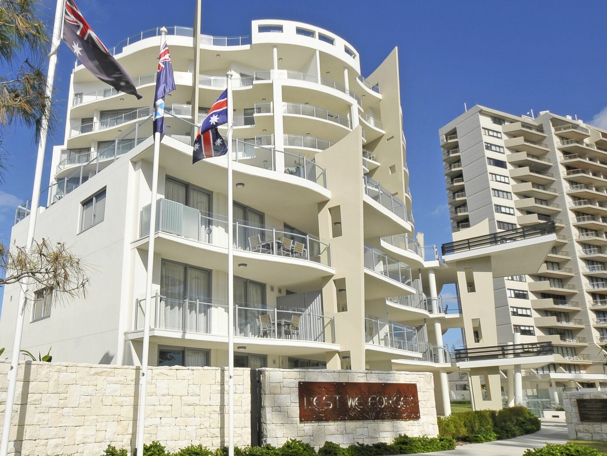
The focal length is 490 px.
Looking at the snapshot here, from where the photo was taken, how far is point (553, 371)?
63.0m

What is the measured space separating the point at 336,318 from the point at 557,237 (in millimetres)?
60840

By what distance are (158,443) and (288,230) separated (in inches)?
522

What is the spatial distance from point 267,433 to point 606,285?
236ft

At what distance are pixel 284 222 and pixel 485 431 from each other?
13051 mm

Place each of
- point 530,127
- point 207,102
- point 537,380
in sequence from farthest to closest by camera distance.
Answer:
1. point 530,127
2. point 537,380
3. point 207,102

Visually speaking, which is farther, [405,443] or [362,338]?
[362,338]

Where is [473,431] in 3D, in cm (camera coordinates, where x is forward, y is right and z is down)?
(2167, 738, 886)

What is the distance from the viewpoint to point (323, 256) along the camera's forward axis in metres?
21.6

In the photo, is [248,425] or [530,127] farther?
[530,127]

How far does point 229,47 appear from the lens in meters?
34.4

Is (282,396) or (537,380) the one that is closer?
(282,396)

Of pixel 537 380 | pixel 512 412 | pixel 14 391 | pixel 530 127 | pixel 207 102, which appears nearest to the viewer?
pixel 14 391

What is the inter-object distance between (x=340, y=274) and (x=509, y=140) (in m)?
63.9

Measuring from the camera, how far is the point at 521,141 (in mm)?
75879

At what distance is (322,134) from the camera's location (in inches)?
1275

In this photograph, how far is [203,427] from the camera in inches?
544

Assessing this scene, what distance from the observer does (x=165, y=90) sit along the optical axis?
14028 millimetres

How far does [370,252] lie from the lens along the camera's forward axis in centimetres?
2394

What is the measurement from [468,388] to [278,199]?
5863 centimetres

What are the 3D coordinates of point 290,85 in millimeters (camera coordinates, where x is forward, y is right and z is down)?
(31650, -863, -8912)

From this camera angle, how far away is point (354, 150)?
74.3 feet

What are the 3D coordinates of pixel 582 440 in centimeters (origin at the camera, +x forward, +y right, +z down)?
(1868, 1031, 789)
